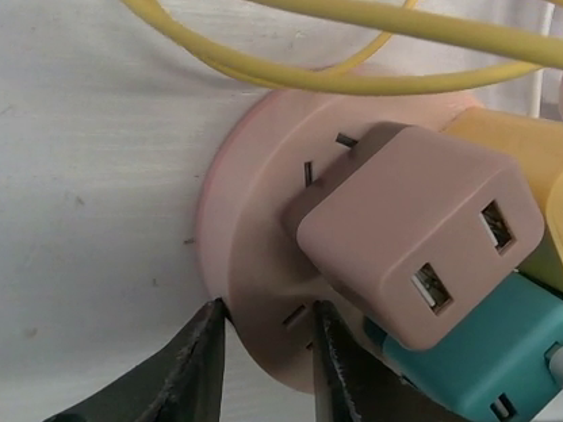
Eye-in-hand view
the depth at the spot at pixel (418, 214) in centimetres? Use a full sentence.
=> The camera depth at the spot at pixel (418, 214) is 9.7 centimeters.
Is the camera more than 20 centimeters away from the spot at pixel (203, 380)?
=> no
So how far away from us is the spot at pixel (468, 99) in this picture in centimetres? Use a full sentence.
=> The spot at pixel (468, 99) is at a depth of 14.1 centimeters.
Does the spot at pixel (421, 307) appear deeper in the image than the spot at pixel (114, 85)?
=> no
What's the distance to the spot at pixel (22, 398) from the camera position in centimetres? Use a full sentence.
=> The distance between the lens and the spot at pixel (22, 398) is 14.8 centimeters.
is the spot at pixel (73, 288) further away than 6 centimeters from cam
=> yes
